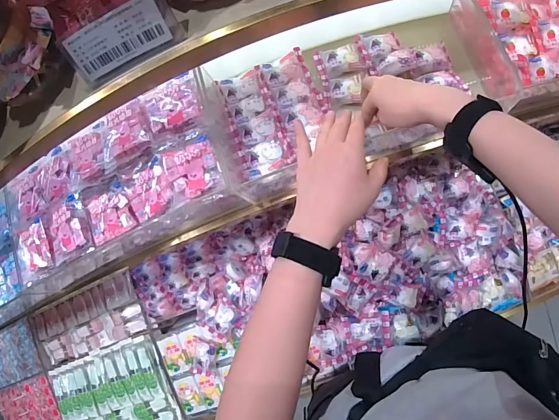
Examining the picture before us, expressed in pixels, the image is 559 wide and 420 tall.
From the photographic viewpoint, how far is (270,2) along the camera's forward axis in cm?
31.2

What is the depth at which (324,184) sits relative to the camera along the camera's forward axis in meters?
0.353

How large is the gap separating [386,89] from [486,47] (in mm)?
175

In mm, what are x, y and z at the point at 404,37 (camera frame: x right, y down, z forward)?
(165, -249, 514)

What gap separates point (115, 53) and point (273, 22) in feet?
0.453

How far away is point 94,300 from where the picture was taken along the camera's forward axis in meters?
0.725

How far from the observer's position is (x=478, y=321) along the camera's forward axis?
0.411 m

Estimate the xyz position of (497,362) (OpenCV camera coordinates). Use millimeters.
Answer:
(215, 151, 337)

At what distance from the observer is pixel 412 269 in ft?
1.802

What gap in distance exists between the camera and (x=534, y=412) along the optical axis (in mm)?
259

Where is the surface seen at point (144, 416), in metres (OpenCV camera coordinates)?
(-0.272, 0.369, 0.654)

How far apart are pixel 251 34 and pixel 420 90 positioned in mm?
170

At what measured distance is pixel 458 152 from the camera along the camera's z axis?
1.122 feet

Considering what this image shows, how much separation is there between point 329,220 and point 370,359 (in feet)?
0.654

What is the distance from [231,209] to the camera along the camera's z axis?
531 millimetres

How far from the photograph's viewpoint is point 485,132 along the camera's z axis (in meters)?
0.303

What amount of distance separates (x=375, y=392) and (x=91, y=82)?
0.405m

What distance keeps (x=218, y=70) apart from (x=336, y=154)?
0.245 meters
